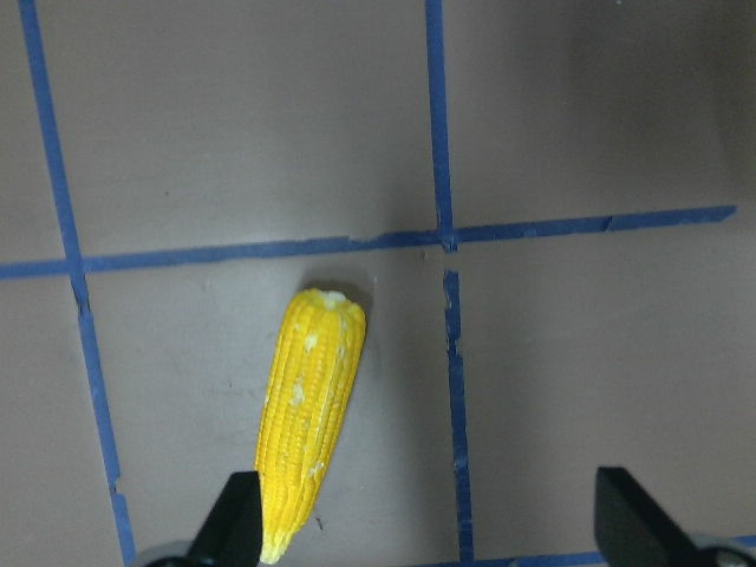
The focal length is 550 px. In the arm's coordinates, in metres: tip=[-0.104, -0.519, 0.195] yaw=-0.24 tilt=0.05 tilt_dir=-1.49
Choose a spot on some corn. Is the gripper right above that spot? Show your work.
Corn: at (319, 347)
Going straight down, the gripper lands at: (397, 324)
Error right in the image ≈ -0.046 m
Error up in the image ≈ -0.001 m
Image right, in the arm's axes = (cos(yaw), sin(yaw)) = (cos(-0.24), sin(-0.24)) = (0.971, -0.238)
Image up, in the arm's axes = (-sin(yaw), cos(yaw)) = (0.238, 0.971)
Move = error right × image right + error up × image up = -0.046 × (0.971, -0.238) + (-0.001) × (0.238, 0.971) = (-0.045, 0.010) m
New position = tip + move = (-0.104, -0.519) + (-0.045, 0.010) = (-0.149, -0.509) m
Distance to move = √((-0.045)² + 0.010²) = 0.046 m
Lined up (within 0.02 m)? 0.046 ≥ 0.02, so no
